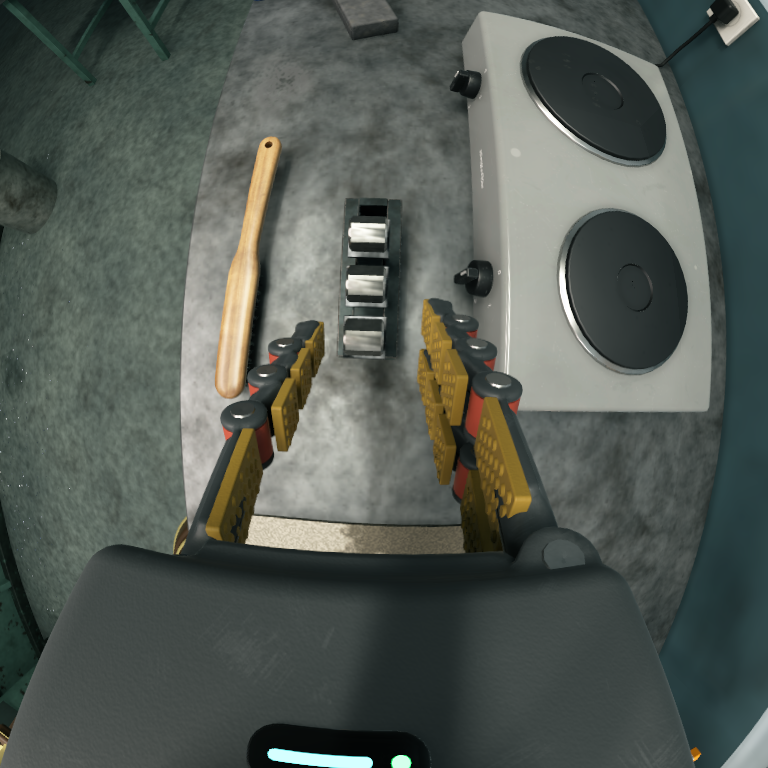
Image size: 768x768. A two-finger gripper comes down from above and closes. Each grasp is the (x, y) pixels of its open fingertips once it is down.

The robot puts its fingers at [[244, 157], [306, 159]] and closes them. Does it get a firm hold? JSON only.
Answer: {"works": false, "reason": "off_balance"}

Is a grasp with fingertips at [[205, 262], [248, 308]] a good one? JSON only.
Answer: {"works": false, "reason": "finger_hits_object"}

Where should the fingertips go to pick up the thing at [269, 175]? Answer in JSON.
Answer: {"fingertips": [[218, 272], [287, 258]]}

